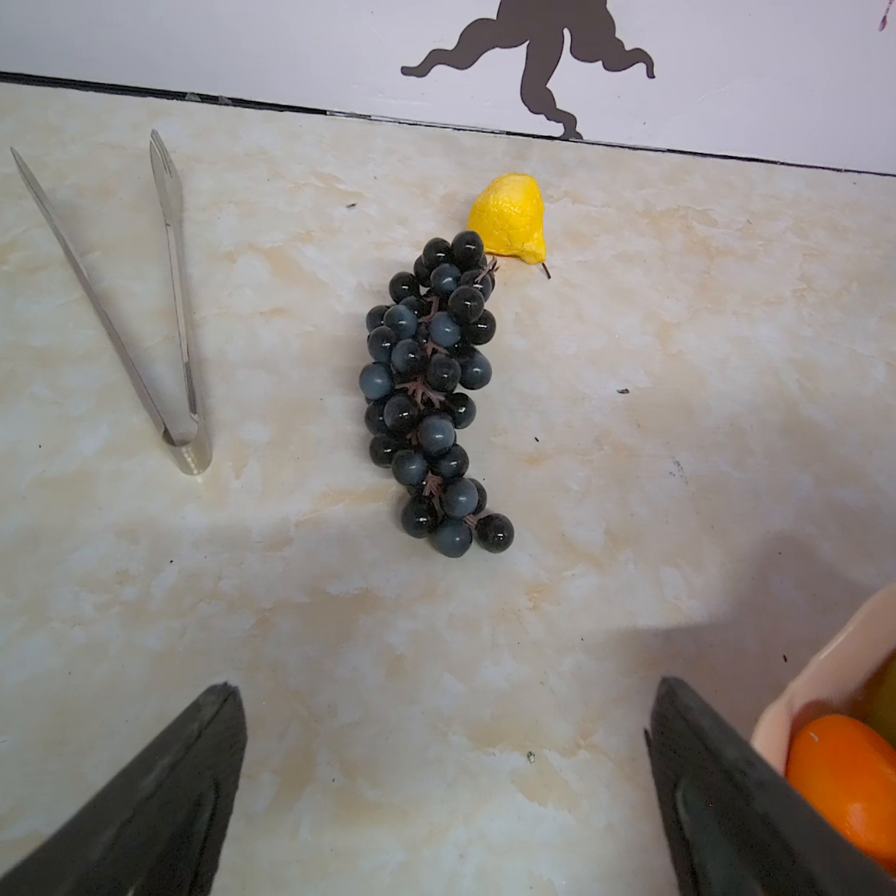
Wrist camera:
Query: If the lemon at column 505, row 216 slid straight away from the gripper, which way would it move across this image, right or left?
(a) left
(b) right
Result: b
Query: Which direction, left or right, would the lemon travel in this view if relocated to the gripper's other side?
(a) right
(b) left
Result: b
